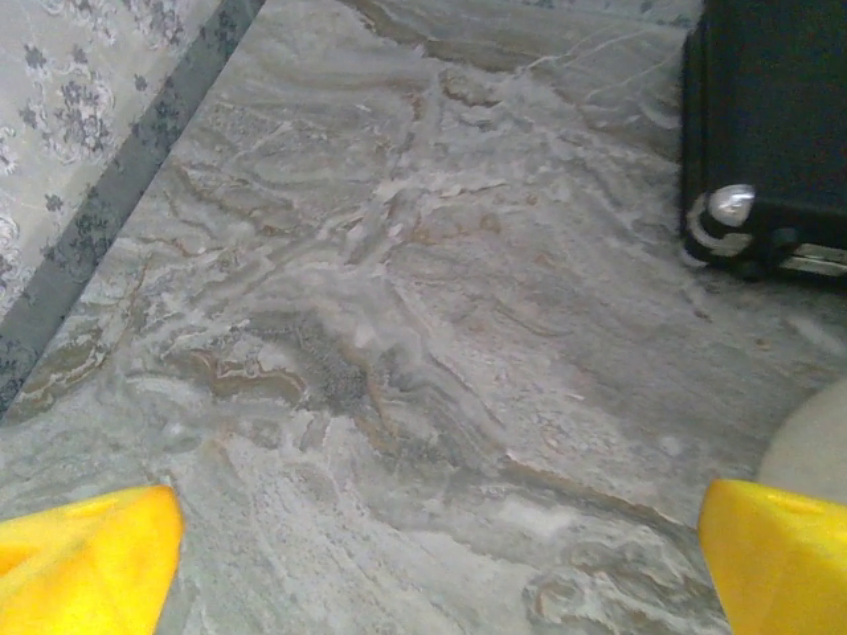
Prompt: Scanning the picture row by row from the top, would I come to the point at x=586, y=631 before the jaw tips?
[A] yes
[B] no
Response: [B]

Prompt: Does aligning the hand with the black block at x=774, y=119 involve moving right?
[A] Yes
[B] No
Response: [A]

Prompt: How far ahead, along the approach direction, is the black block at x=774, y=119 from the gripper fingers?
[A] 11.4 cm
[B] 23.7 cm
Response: [B]

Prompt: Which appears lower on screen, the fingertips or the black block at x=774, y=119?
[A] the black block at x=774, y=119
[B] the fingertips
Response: [B]

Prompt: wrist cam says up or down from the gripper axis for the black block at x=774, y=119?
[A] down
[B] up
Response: [B]

